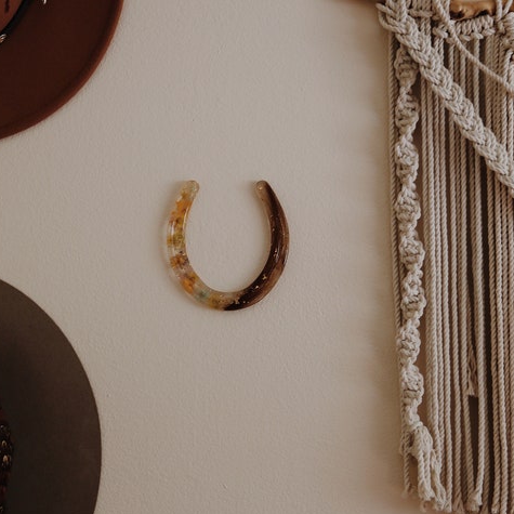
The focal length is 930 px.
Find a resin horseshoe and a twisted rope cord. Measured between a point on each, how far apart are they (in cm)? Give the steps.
Resin horseshoe: at (262, 276), depth ≈ 92.7 cm
Twisted rope cord: at (410, 277), depth ≈ 89.1 cm
Difference in the image plane ≈ 14.2 cm
Depth difference = 92.7 - 89.1 = 3.6 cm
Straight-line distance = √(difference in the image plane² + depth difference²) = √(14.2² + 3.6²) = 14.6 cm
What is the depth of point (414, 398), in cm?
88.9
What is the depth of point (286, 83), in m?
0.94
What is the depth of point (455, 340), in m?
0.89
